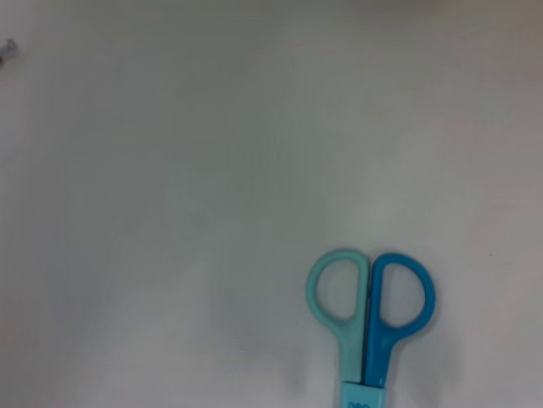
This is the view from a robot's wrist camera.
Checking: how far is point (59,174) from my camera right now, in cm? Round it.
Around 25 cm.
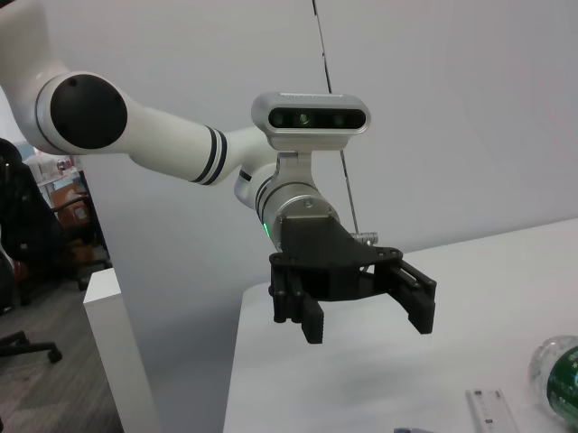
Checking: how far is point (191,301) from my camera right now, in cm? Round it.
Around 86 cm.
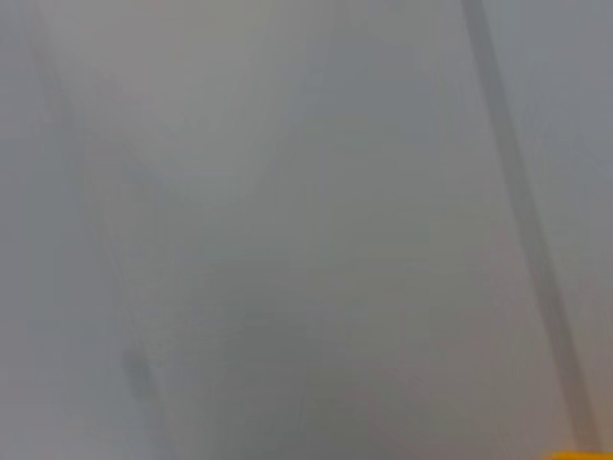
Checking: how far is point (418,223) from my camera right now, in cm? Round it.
Around 39 cm.
